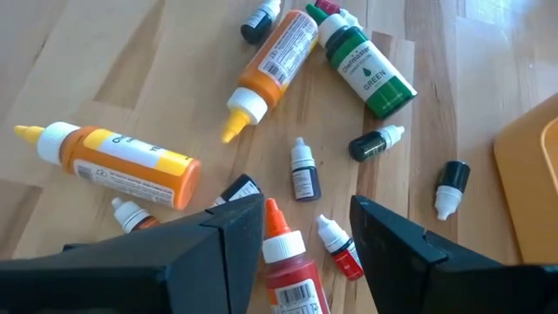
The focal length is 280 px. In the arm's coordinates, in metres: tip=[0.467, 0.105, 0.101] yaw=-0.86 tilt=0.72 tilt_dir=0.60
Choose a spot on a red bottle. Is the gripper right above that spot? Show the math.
Red bottle: at (287, 261)
Going straight down, the gripper lands at: (287, 229)
Gap right in the picture ≈ 0.000 m
Gap up in the picture ≈ -0.020 m
Picture right, in the arm's axes = (cos(yaw), sin(yaw)) = (cos(-0.86), sin(-0.86)) = (0.652, -0.758)
Picture up, in the arm's axes = (-sin(yaw), cos(yaw)) = (0.758, 0.652)
Move = gap right × picture right + gap up × picture up = 0.000 × (0.652, -0.758) + (-0.020) × (0.758, 0.652) = (-0.015, -0.013) m
Goal = tip + move = (0.467, 0.105) + (-0.015, -0.013) = (0.452, 0.092) m
Length of the move = √((-0.015)² + (-0.013)²) = 0.01985 m
Lined up (within 0.02 m)? 0.01985 < 0.02, so yes
